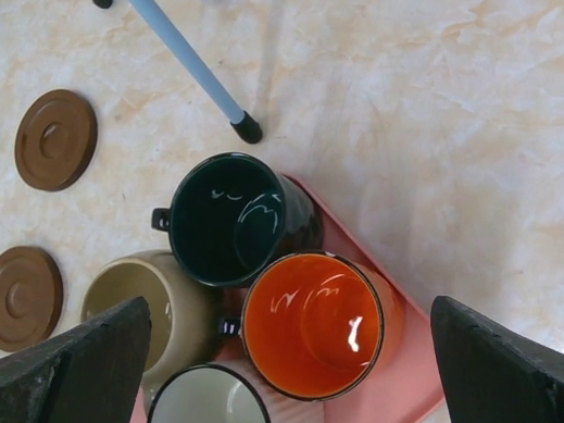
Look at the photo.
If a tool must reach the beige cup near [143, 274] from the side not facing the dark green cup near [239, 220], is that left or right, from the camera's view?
left
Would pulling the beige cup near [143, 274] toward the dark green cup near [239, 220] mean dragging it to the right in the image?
yes
